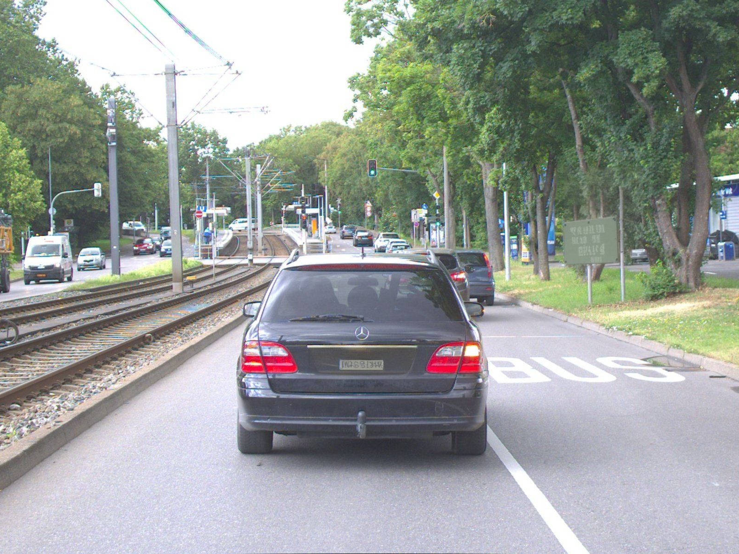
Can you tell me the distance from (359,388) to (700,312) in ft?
62.6

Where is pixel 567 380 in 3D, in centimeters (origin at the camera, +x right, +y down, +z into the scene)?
(229, 119, 1835)

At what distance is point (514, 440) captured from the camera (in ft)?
41.5

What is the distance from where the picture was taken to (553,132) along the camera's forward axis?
44557 millimetres

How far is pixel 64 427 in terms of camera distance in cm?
1195

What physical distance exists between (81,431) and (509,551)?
16.7 feet

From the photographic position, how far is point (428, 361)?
10.3 m

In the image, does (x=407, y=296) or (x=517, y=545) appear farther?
(x=407, y=296)

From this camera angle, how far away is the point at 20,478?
9.96m

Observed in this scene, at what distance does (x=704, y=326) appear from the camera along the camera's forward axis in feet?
81.9

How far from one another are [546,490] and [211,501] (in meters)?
2.11

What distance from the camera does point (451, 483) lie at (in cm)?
1039

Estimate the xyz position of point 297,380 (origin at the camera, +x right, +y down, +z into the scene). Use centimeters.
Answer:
(-47, 67, 1026)

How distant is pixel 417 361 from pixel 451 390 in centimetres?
31

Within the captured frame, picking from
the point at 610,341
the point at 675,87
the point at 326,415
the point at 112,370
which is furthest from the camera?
the point at 675,87

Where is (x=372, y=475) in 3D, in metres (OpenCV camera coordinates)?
(0.02, 1.33, 10.65)

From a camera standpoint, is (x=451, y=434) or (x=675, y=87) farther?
(x=675, y=87)

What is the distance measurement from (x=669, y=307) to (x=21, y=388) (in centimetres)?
1656

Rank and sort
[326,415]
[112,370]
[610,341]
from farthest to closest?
[610,341]
[112,370]
[326,415]

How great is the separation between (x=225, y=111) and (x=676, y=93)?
21.2 m

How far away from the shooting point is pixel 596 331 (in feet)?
93.0

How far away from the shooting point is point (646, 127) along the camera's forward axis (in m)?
31.5

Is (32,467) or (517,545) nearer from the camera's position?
(517,545)
